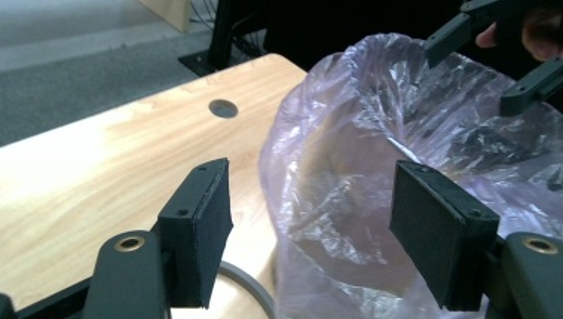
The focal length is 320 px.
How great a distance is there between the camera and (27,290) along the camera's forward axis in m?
0.290

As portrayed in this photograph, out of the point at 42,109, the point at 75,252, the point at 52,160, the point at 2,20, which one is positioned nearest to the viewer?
the point at 75,252

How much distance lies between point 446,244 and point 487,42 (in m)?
0.270

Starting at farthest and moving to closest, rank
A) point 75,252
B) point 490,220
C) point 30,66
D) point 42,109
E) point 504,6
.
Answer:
point 30,66 → point 42,109 → point 75,252 → point 504,6 → point 490,220

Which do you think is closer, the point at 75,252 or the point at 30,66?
the point at 75,252

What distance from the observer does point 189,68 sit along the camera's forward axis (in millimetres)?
1745

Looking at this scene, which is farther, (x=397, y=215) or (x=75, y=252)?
(x=75, y=252)

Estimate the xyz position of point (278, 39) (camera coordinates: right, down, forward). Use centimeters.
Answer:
(-1.4, -60.3, 162.9)

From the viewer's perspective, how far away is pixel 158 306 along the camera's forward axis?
52 mm

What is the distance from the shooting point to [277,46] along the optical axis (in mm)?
1652

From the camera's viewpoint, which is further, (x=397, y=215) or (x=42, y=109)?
(x=42, y=109)

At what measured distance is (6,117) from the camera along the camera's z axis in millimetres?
1200

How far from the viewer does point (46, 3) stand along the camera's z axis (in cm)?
179.1

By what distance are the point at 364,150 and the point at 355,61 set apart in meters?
0.085

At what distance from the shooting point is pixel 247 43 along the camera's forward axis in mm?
1802

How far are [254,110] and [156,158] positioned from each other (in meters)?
0.199

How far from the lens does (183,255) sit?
0.237ft

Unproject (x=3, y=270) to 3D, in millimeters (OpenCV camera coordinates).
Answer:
(-257, 103, 295)

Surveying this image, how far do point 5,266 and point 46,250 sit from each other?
0.033m

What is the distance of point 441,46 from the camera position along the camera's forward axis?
252 millimetres

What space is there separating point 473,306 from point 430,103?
24.7 cm

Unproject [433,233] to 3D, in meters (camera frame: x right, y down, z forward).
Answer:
(0.037, 0.018, 0.078)

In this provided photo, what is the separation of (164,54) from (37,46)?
0.567 meters
